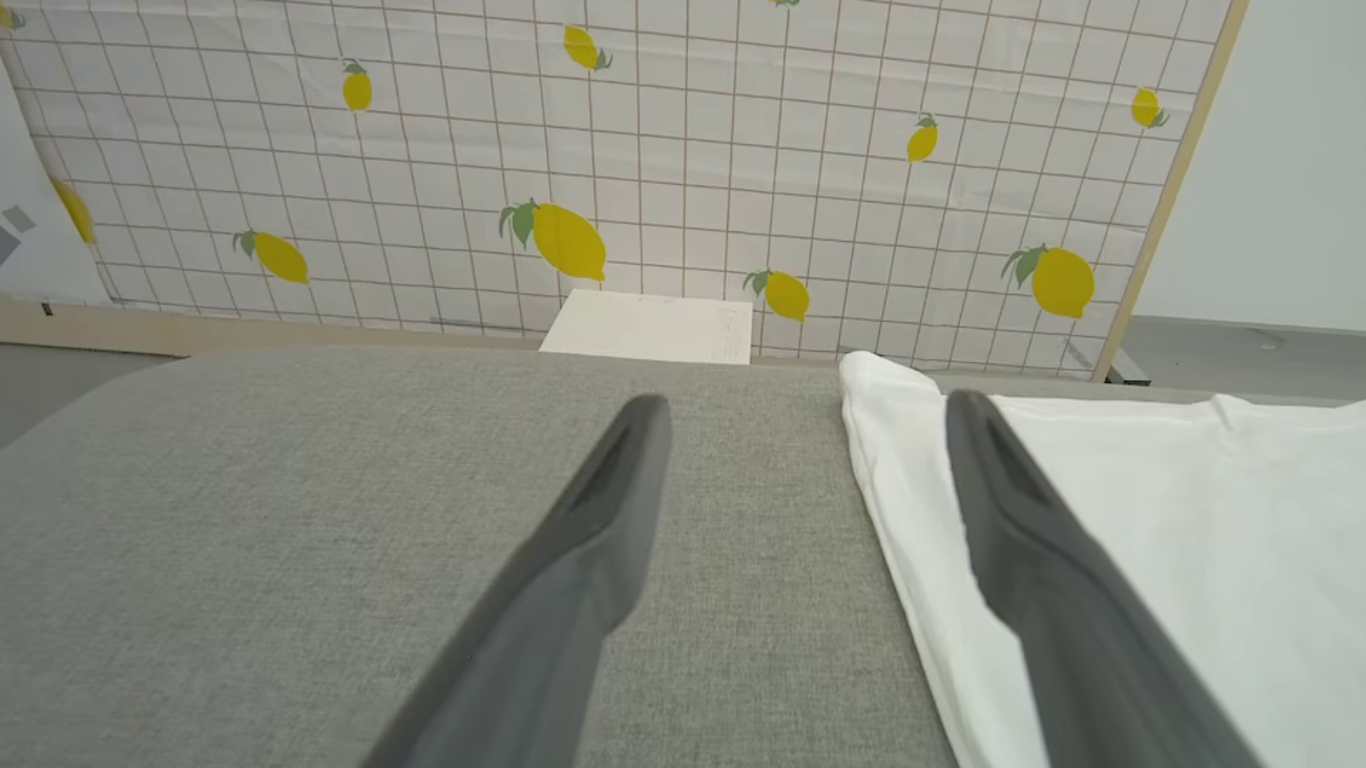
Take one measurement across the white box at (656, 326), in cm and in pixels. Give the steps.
True span: about 22.4 cm
Endpoints: (555, 319), (751, 334)
Span in pixels = sqrt((751 - 555)^2 + (334 - 319)^2) = 197 px
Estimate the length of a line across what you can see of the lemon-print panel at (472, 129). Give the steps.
True span: about 128.4 cm
Endpoints: (32, 129), (1192, 129)
Span in pixels = 1192 - 32 = 1160 px
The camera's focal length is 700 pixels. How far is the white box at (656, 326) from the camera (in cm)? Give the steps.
Depth = focal length * true span / span in pixels = 700 * 22.4 / 197 = 79.6 cm
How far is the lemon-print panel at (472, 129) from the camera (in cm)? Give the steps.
Depth = focal length * true span / span in pixels = 700 * 128.4 / 1160 = 77.5 cm
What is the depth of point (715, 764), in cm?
17.5
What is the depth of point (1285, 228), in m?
0.994
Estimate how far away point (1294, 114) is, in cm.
90.4
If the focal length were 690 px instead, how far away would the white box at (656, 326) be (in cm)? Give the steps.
Depth = focal length * true span / span in pixels = 690 * 22.4 / 197 = 78.5 cm
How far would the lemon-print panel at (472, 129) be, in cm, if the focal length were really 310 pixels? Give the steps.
Depth = focal length * true span / span in pixels = 310 * 128.4 / 1160 = 34.3 cm
